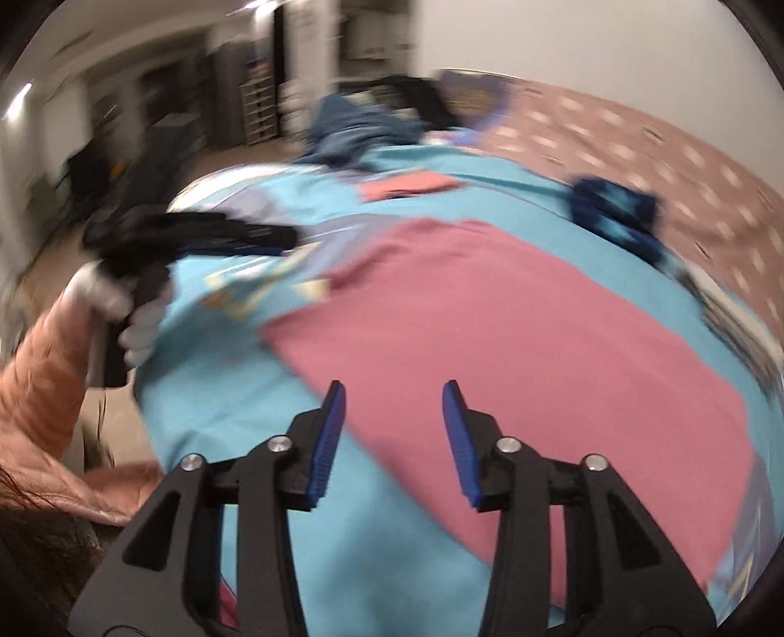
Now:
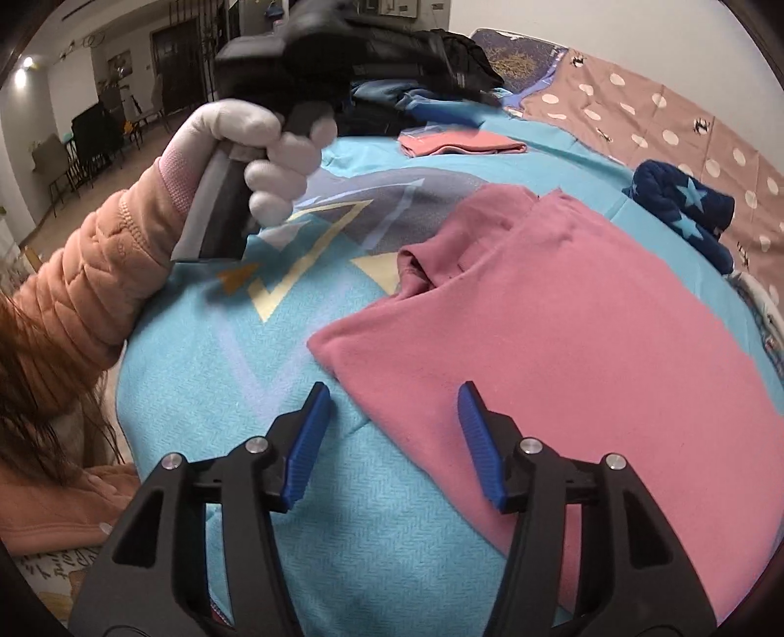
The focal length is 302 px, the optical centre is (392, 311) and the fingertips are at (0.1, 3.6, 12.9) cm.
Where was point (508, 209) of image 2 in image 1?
[419, 239]
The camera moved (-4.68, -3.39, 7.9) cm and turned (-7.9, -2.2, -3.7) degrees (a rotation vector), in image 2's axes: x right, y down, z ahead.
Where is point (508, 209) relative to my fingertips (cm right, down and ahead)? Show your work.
Same point in image 1: (419, 239)
Lens distortion: too large to triangulate
Depth ≈ 19.7 cm
Right of the camera ≈ 8.3 cm
Down from the camera ≈ -7.3 cm
From the fingertips = (right, down, depth) − fingertips = (8.3, -7.3, 19.7) − (0.1, 3.6, 12.9) = (8.2, -10.9, 6.8) cm
If I closed now, would that point be between the fingertips? no
